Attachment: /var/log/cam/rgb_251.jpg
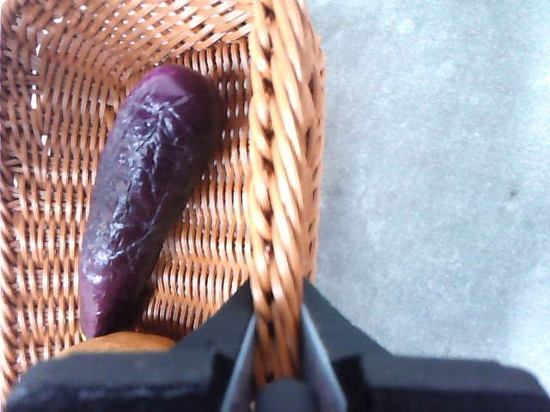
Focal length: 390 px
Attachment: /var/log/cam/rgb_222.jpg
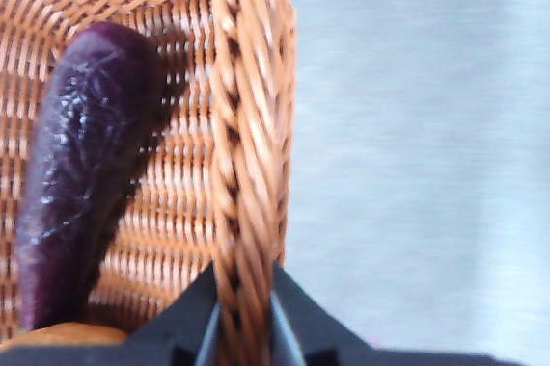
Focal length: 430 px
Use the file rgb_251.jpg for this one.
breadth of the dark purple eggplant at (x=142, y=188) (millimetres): 44
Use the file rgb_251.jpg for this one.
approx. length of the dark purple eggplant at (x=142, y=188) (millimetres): 148
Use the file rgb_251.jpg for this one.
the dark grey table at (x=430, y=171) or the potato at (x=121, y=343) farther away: dark grey table
